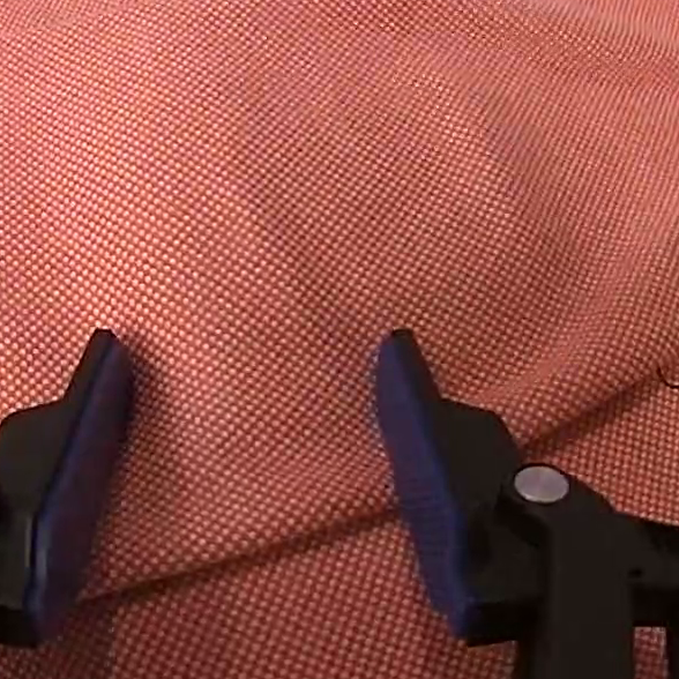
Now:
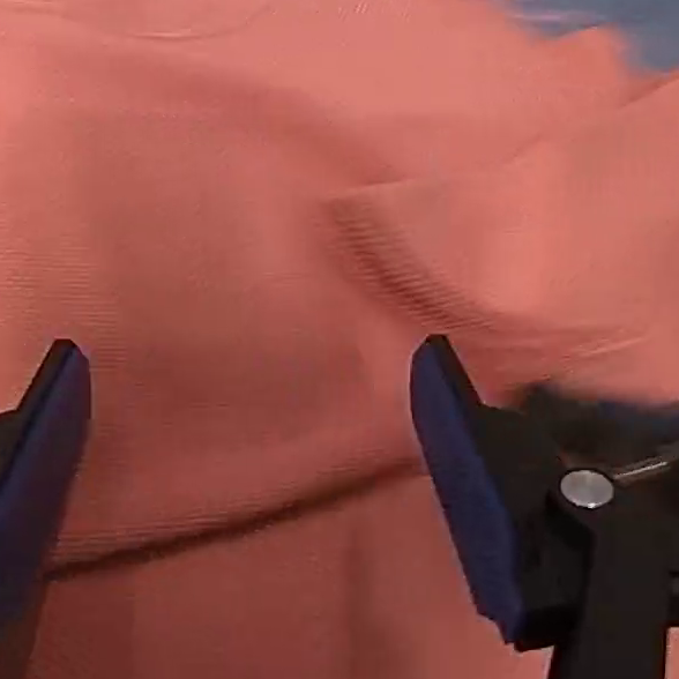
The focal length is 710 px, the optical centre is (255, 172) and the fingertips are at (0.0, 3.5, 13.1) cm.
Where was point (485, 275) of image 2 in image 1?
out of view
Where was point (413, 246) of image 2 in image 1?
[625, 124]
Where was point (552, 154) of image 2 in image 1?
out of view
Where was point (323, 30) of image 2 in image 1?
out of view
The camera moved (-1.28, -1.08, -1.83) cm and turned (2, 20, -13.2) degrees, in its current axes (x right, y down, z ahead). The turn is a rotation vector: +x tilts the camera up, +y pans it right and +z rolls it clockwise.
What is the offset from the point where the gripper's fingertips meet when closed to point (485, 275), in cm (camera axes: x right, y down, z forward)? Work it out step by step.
Same point in image 1: out of view, so can't triangulate
Estimated depth ≈ 18.4 cm
Right of the camera ≈ 6.2 cm
Down from the camera ≈ 2.8 cm
From the fingertips = (right, down, depth) − fingertips = (6.2, 2.8, 18.4) − (0.0, 3.5, 13.1) = (6.2, -0.7, 5.3) cm
Between the fingers? no
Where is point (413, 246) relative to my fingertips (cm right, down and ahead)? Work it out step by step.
Same point in image 1: (625, 124)
Lens distortion: too large to triangulate
Estimated depth ≈ 17.8 cm
Right of the camera = (x − centre x) × depth / focal length = (413 − 255) × 17.8 / 710 = 4.0 cm
Down from the camera = (y − centre y) × depth / focal length = (246 − 172) × 17.8 / 710 = 1.9 cm
From the fingertips = (right, down, depth) − fingertips = (4.0, 1.9, 17.8) − (0.0, 3.5, 13.1) = (4.0, -1.6, 4.7) cm
Between the fingers? no
